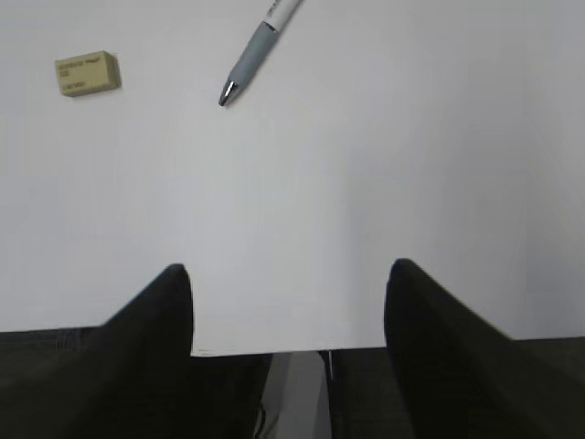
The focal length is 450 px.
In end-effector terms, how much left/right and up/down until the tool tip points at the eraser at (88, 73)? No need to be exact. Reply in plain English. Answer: The end effector points straight at the eraser at (88, 73) after shifting 116mm left and 32mm up.
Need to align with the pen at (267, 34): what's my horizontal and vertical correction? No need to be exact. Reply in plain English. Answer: For a straight-on approach to the pen at (267, 34), shift the end effector 9mm left and 55mm up.
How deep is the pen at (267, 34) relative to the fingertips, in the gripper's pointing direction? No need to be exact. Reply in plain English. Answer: The approach-axis offset between the TCP and the pen at (267, 34) is 177mm.
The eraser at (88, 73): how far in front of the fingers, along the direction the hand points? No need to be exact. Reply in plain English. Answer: The approach-axis offset between the TCP and the eraser at (88, 73) is 180mm.
